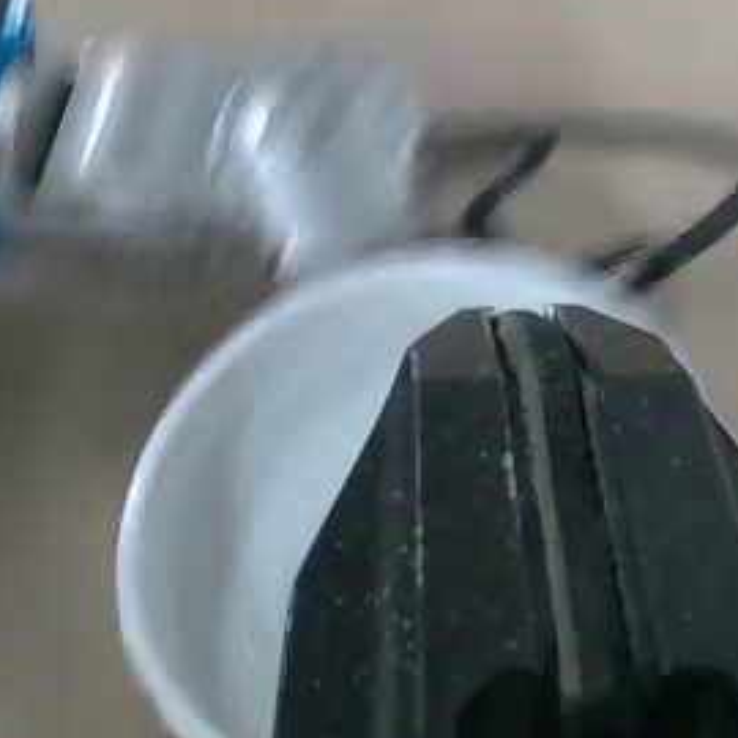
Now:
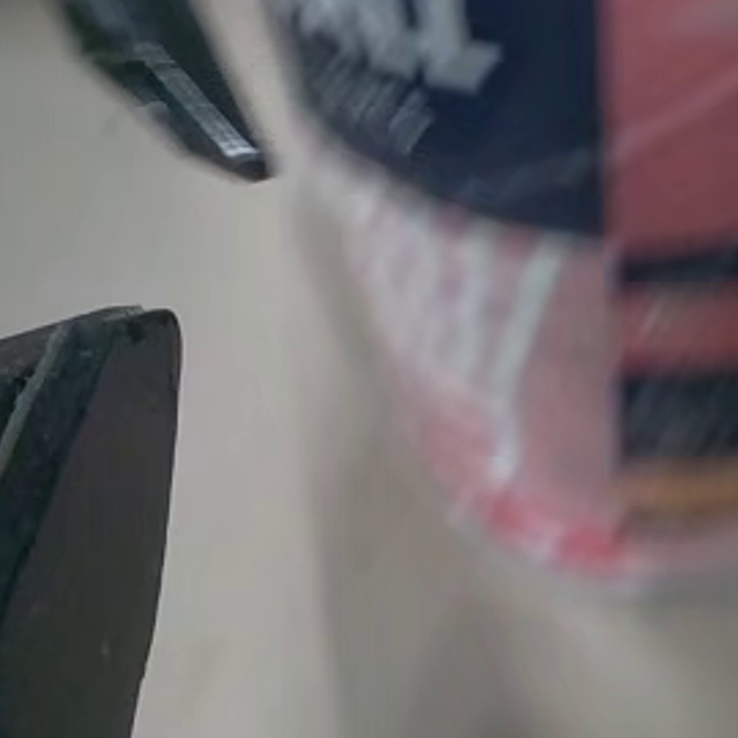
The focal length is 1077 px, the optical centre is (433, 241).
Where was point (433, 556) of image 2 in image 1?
out of view
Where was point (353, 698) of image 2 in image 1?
out of view
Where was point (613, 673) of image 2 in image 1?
out of view
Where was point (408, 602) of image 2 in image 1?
out of view
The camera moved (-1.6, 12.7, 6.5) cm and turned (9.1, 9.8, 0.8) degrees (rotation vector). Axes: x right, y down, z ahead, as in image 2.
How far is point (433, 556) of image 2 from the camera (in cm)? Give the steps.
In image 1: out of view, so can't triangulate
Depth ≈ 12.1 cm
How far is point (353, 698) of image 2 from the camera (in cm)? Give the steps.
In image 1: out of view, so can't triangulate
Depth ≈ 11.0 cm
